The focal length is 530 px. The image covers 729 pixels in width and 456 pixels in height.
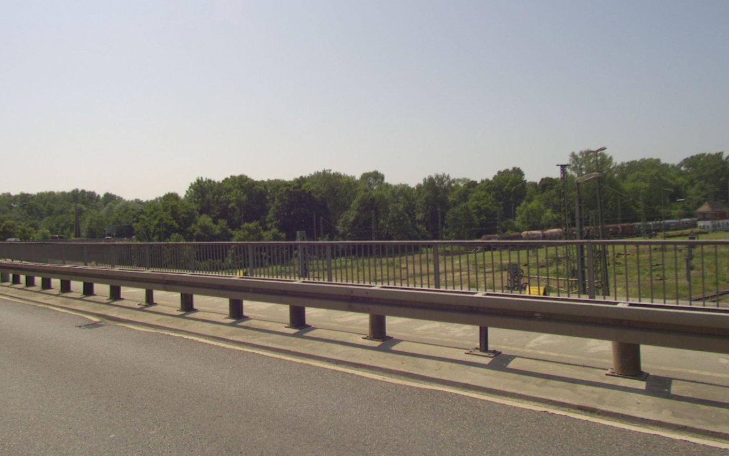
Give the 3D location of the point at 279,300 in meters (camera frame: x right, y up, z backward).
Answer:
(-1.16, -0.95, -7.12)

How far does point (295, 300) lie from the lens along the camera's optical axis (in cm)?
697

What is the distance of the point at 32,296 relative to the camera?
12.8 meters

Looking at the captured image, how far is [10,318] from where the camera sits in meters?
9.98

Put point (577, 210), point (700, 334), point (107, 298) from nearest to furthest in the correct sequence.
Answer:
point (700, 334)
point (107, 298)
point (577, 210)

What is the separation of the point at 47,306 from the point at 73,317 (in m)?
1.99

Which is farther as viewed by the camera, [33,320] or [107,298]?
[107,298]

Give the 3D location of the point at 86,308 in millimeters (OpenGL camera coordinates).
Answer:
(-5675, -1603, -10298)

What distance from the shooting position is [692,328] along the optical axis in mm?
4494

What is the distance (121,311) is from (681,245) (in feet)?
29.6

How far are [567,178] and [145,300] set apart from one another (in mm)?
57510

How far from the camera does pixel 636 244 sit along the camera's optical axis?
7.38 m

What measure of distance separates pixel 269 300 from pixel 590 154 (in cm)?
2682

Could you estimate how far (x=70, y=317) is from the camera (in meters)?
9.66

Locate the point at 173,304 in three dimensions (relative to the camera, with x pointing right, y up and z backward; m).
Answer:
(-3.84, -1.50, -10.32)

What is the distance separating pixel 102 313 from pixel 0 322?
6.30 ft

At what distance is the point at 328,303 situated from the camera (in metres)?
6.64

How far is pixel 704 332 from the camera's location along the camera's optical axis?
14.7ft

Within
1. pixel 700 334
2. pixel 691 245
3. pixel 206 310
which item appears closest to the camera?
pixel 700 334

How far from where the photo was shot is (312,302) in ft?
22.1

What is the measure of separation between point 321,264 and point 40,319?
555 cm

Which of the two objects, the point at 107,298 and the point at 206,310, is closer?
the point at 206,310
